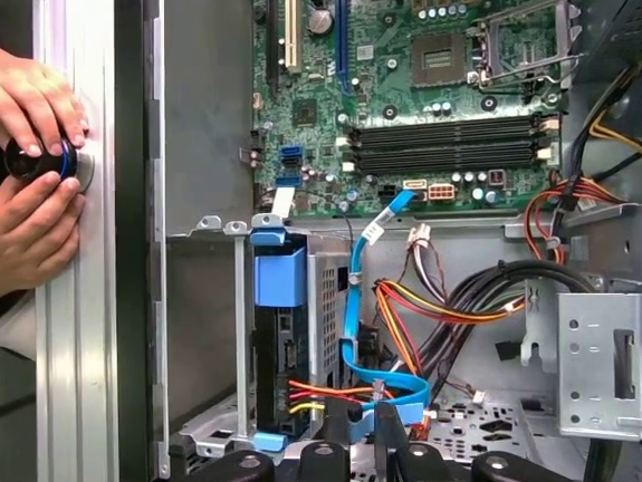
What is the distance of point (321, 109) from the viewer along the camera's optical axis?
14.53 inches

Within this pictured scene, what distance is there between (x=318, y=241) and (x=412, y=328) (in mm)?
145

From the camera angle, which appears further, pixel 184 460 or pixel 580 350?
pixel 184 460

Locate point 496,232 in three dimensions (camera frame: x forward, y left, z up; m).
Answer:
(0.335, -0.135, 0.006)

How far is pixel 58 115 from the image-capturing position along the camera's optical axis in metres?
0.431

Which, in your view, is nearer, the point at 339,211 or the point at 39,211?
the point at 339,211

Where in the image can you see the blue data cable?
(353, 308)

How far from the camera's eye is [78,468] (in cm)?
45.9

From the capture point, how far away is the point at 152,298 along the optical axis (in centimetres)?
23.6

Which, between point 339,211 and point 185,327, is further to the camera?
point 339,211

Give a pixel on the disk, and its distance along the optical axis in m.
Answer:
(272, 362), 0.230 m

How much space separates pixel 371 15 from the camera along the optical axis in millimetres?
358

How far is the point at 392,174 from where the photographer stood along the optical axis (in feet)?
1.143

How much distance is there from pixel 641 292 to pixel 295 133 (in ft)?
0.901

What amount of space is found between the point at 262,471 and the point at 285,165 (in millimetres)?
295

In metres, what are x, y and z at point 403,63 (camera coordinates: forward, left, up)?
(0.349, -0.065, 0.141)

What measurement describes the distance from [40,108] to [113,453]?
344mm

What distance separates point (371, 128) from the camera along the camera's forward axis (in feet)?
1.149

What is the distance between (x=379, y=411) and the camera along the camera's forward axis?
0.147 m
